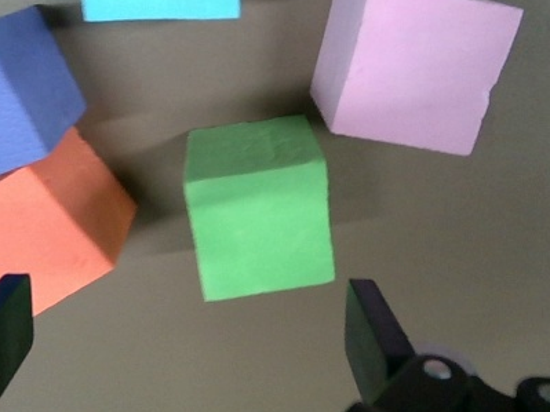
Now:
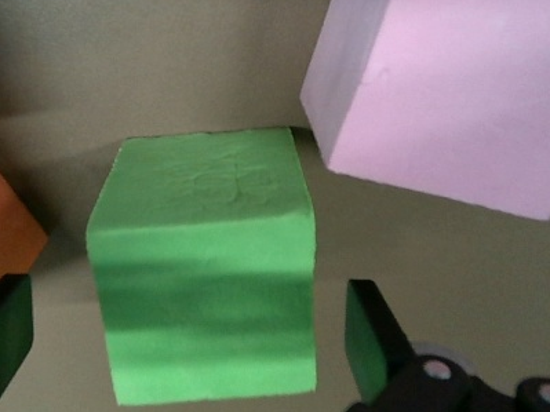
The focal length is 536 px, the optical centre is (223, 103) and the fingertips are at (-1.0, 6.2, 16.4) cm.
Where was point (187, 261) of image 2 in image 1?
[248, 197]
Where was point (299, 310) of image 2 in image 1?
[320, 224]
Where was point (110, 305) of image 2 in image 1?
[201, 230]
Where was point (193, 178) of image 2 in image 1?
[245, 149]
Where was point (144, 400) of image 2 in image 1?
[221, 296]
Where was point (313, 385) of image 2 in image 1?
[333, 277]
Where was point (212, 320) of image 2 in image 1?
[265, 236]
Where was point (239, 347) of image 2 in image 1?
[282, 254]
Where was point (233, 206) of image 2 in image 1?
[274, 161]
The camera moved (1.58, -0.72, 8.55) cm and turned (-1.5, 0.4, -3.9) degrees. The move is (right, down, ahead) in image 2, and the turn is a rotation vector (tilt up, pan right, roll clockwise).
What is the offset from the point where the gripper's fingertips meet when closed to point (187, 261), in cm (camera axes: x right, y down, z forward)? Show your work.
In image 1: (248, 197)
Lens distortion: small
With the camera's turn undone = (248, 197) rotated by (1.5, -0.4, 3.9) degrees = (238, 184)
Shift in y = 184 - 261 = -77 px
Pixels from centre = 184 - 103 = 81 px
Depth = (focal length · move down - pixels from centre · move ahead) / shift = (536 · (-0.72) - 81 · 8.55) / (-77) = (-385.92 - 692.55) / (-77) = -1078.47 / (-77) = 14.0 cm
Right of the camera = (x - centre x) · depth / focal length = (187 - 223) · 14.0 / 536 = -0.9 cm
Down from the camera = (y - centre y) · depth / focal length = (261 - 103) · 14.0 / 536 = 4.1 cm
From the fingertips = (right, down, depth) - fingertips = (-0.9, 4.1, 14.0) - (-1.0, 6.2, 16.4) = (0.1, -2.1, -2.4) cm
Between the fingers? no
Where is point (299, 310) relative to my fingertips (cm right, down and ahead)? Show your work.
In image 1: (320, 224)
Lens distortion: small
With the camera's turn undone = (320, 224) rotated by (1.5, -0.4, 3.9) degrees = (308, 215)
Shift in y = 215 - 310 = -95 px
Pixels from centre = 215 - 103 = 112 px
Depth = (focal length · move down - pixels from centre · move ahead) / shift = (536 · (-0.72) - 112 · 8.55) / (-95) = (-385.92 - 957.6) / (-95) = -1343.52 / (-95) = 14.1 cm
Right of the camera = (x - centre x) · depth / focal length = (299 - 223) · 14.1 / 536 = 2.0 cm
Down from the camera = (y - centre y) · depth / focal length = (310 - 103) · 14.1 / 536 = 5.4 cm
From the fingertips = (right, down, depth) - fingertips = (2.0, 5.4, 14.1) - (-1.0, 6.2, 16.4) = (3.0, -0.8, -2.3) cm
Between the fingers? maybe
